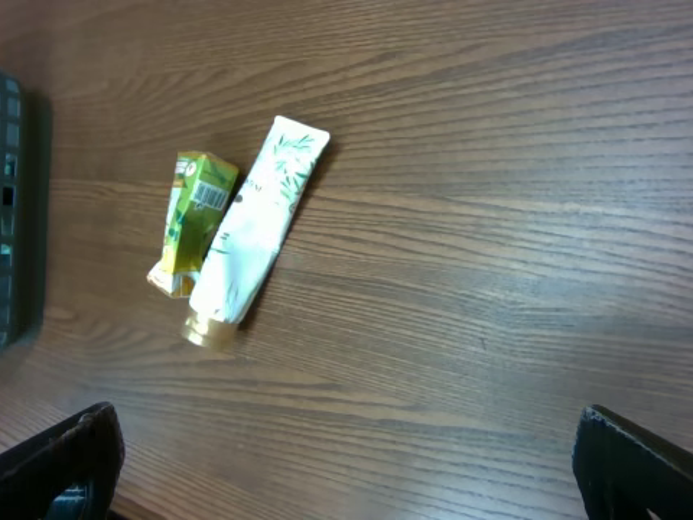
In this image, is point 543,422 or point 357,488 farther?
point 357,488

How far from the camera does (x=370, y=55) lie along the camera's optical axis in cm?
40.3

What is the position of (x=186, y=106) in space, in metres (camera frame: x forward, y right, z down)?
(0.500, -0.171, -0.165)

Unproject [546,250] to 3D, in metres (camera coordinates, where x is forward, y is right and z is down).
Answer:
(0.330, 0.141, -0.007)

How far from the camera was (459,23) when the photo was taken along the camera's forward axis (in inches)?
14.49

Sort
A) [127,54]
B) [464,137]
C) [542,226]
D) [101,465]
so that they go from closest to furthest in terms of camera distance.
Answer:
[101,465] → [542,226] → [464,137] → [127,54]

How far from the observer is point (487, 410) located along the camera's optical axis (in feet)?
1.123

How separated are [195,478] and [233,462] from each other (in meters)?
0.054

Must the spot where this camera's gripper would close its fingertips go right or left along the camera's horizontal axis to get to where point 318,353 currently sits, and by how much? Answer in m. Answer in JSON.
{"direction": "left", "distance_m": 0.024}

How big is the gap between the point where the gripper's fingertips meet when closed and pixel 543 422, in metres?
0.279

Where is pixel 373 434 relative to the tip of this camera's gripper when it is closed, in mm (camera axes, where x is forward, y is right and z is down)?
(287, 22, 107)

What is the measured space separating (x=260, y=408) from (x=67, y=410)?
0.295 meters

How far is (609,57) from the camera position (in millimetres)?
319

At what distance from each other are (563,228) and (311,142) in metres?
0.207

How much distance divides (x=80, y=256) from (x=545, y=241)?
1.716 feet

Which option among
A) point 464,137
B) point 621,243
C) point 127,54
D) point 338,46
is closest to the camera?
point 621,243

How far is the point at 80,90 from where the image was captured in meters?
0.589

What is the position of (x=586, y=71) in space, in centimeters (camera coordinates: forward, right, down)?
(32.5, 16.8, -13.2)

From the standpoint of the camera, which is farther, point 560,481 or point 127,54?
point 127,54

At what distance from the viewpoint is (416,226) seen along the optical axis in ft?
1.232

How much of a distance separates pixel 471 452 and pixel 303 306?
18.0 cm

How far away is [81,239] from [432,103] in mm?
451

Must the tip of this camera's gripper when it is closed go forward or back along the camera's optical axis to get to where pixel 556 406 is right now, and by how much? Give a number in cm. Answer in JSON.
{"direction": "forward", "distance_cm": 22.6}

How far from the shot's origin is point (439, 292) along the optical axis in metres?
0.364

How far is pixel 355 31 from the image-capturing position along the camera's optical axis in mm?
411

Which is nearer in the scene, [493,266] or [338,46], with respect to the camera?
[493,266]

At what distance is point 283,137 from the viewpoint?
40.7 cm
